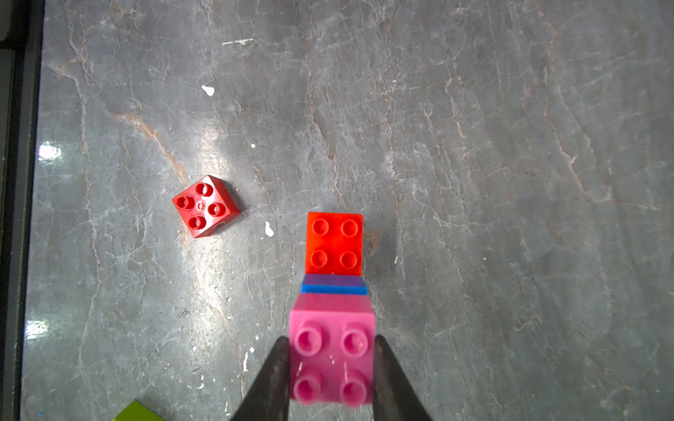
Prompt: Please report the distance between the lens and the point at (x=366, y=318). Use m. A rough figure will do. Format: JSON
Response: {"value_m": 0.09}

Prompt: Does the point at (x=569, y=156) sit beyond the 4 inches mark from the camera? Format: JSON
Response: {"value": true}

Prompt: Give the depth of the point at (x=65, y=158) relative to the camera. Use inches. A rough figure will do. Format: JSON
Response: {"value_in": 7}

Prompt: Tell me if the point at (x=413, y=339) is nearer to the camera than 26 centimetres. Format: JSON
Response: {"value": true}

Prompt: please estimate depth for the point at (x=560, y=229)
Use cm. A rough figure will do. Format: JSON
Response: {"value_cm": 19}

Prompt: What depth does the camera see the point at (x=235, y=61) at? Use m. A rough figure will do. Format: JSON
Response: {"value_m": 0.19}

